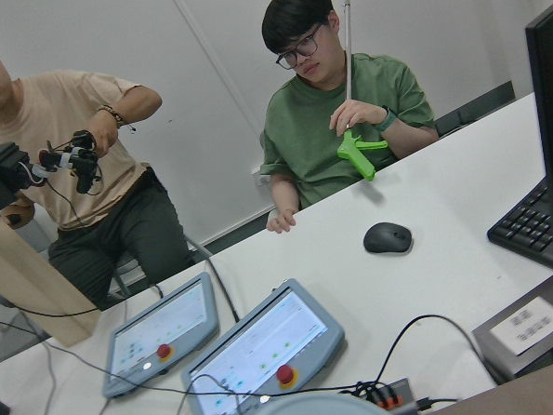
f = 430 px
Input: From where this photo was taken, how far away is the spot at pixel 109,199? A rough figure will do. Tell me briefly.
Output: Somewhere near 1.5 m.
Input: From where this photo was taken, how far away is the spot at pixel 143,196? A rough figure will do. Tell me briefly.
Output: Somewhere near 1.5 m.
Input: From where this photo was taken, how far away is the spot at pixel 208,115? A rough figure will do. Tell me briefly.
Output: Somewhere near 2.2 m.
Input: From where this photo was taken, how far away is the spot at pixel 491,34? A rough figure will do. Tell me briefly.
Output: Somewhere near 2.1 m.
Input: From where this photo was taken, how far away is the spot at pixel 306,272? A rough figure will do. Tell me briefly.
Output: Somewhere near 1.0 m.
